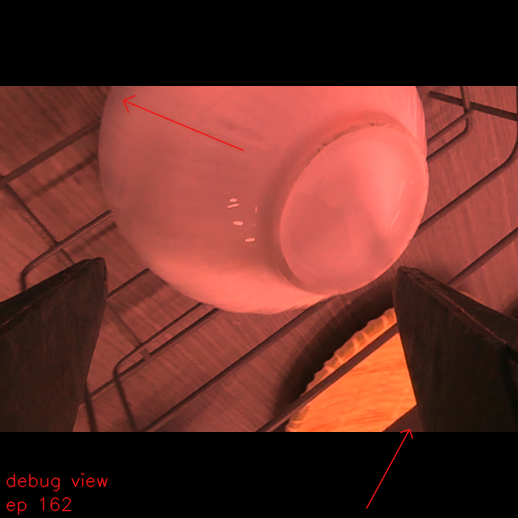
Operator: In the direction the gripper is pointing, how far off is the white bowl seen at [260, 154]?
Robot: Roughly 0.6 inches.
